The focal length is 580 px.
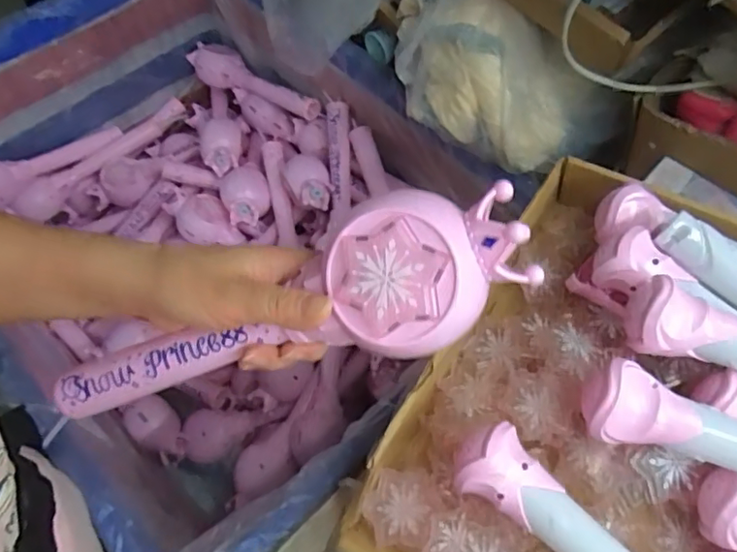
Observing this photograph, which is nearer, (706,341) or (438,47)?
(706,341)

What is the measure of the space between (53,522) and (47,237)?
208 mm

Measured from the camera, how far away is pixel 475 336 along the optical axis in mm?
486

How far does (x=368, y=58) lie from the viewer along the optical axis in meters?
0.832

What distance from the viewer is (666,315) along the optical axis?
1.239 ft

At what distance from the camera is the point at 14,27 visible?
845 mm

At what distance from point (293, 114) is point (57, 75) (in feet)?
1.244

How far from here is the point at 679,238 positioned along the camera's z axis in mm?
424

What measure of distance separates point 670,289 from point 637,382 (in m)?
0.065

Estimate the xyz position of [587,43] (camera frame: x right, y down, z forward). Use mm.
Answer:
(216, -231, 576)

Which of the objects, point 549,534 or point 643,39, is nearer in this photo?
point 549,534

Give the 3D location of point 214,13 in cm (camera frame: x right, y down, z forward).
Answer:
(-26.9, -46.1, 102.0)

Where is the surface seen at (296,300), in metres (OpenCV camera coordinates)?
(-0.037, 0.013, 0.300)

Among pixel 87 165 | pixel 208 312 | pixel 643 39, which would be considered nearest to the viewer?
pixel 208 312

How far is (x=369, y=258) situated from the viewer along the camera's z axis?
0.941ft

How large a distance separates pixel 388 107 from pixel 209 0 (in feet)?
1.408

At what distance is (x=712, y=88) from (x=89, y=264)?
0.583 m

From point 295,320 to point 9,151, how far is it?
89.0 cm

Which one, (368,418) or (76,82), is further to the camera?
(76,82)

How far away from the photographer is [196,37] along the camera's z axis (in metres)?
1.067

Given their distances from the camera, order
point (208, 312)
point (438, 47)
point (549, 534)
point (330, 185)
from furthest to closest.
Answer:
point (330, 185) → point (438, 47) → point (549, 534) → point (208, 312)

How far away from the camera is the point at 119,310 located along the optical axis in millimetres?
346

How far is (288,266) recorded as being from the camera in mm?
334
